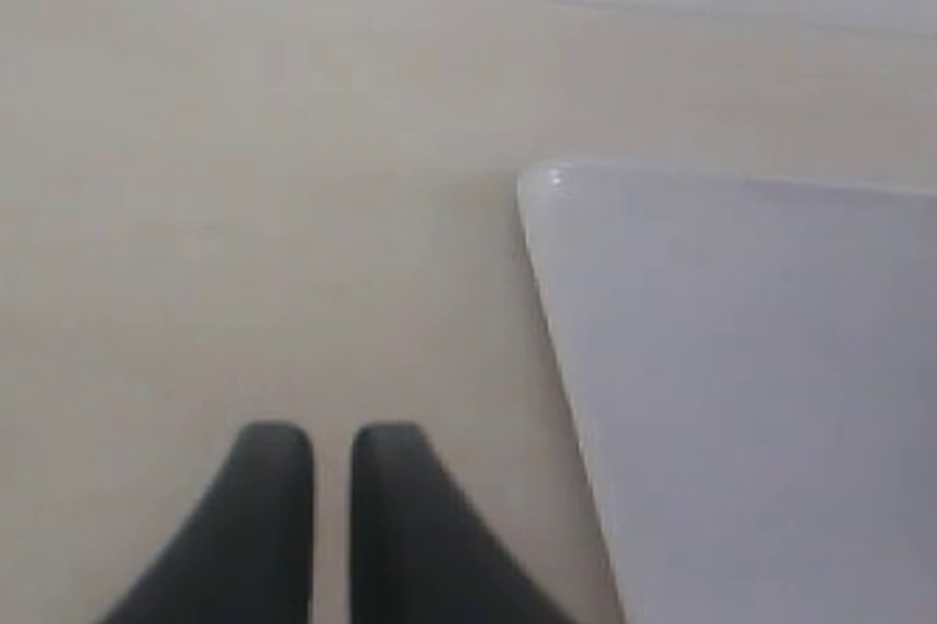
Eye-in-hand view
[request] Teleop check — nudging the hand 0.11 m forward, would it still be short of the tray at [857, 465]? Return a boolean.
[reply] true
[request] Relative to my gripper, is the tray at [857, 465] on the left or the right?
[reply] right
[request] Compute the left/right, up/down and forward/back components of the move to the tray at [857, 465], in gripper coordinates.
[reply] right 0.148 m, then down 0.143 m, then forward 0.254 m
